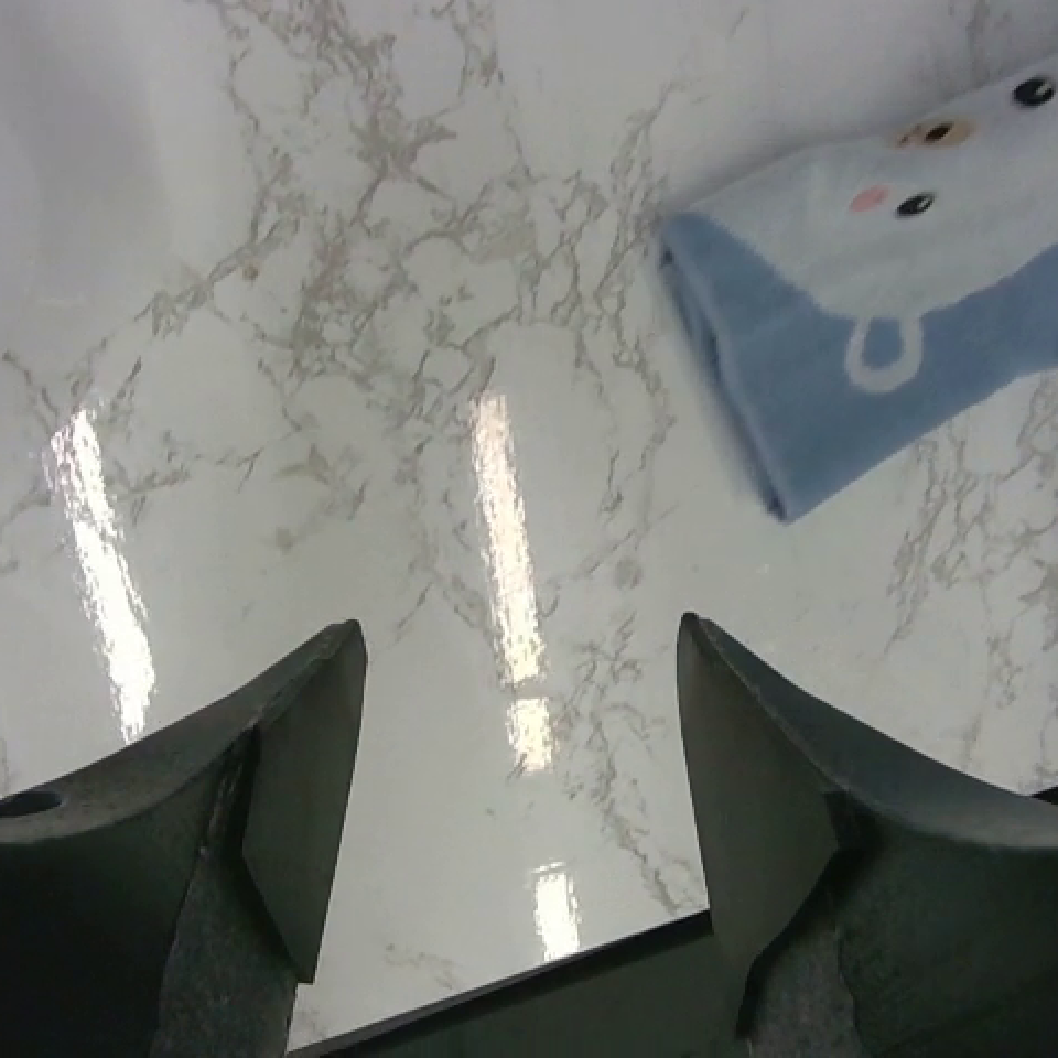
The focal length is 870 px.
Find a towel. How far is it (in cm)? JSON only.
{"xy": [873, 281], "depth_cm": 33.1}
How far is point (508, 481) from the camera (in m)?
0.326
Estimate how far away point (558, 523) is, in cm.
33.5
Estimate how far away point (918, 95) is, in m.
0.348
